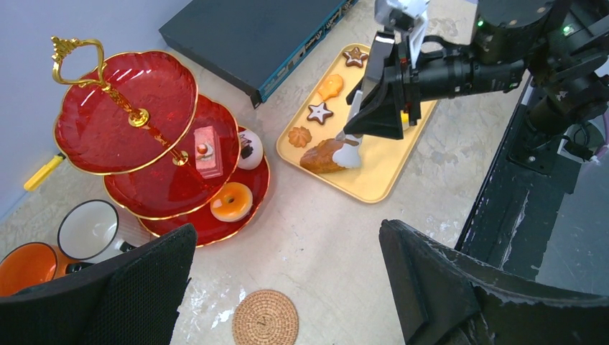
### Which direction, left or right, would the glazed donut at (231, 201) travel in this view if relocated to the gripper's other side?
right

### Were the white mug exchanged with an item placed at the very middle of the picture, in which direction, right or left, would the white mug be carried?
right

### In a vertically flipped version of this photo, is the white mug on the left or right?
left

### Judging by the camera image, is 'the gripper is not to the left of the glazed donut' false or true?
true

